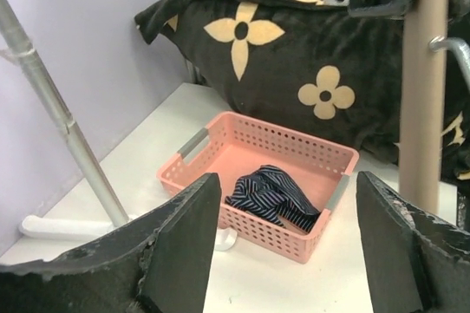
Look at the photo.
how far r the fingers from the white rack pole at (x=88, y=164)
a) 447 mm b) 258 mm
a
